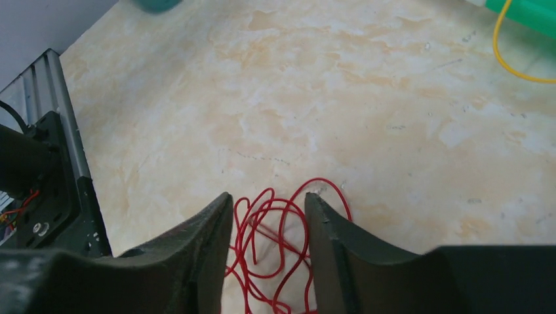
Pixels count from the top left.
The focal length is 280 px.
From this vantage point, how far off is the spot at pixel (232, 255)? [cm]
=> 19.4 centimetres
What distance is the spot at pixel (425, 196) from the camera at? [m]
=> 0.161 metres
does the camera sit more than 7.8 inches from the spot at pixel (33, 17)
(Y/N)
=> Y
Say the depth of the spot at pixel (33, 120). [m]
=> 0.412 metres
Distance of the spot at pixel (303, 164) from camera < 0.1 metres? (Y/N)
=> N
